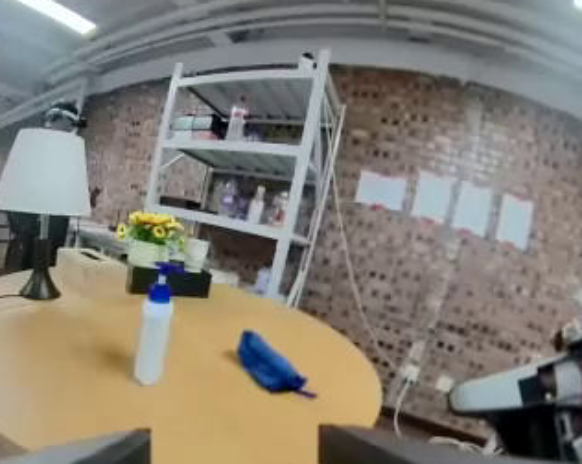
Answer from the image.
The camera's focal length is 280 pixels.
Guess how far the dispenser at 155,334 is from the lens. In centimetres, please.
~30.6 cm.
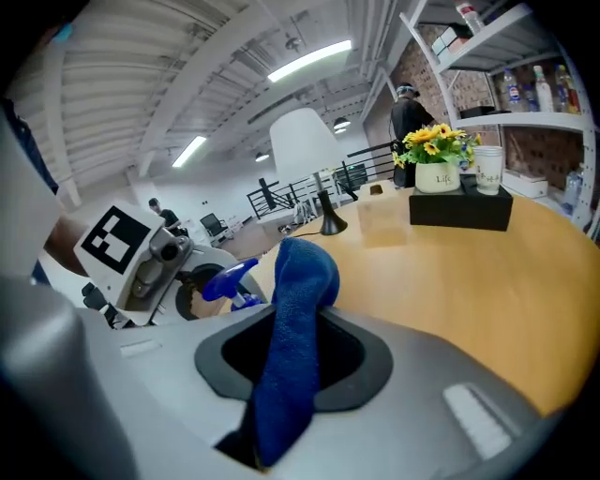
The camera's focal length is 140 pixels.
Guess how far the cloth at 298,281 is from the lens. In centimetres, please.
~9.5 cm.
